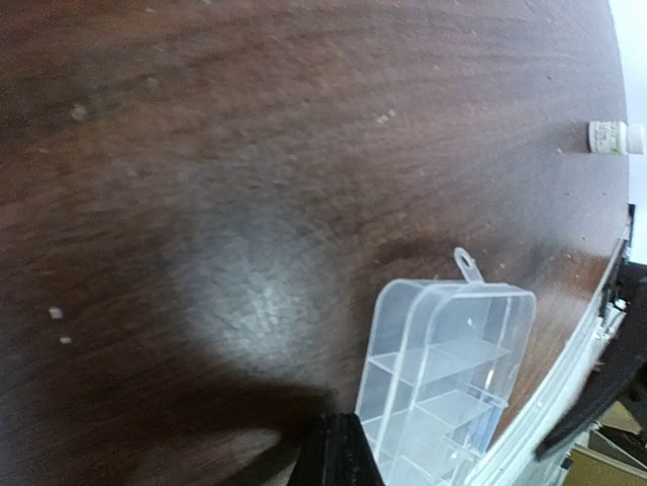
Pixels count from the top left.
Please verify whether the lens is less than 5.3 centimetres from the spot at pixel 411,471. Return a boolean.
False
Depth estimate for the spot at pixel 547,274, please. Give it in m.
Depth: 0.189 metres.
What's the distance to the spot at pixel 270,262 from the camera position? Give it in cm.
The spot at pixel 270,262 sits about 7.6 centimetres away.
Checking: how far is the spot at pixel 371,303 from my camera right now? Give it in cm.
Around 9.7 centimetres.
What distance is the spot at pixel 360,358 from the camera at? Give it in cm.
9.9 centimetres or so.
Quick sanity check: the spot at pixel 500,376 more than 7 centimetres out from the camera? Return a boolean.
True
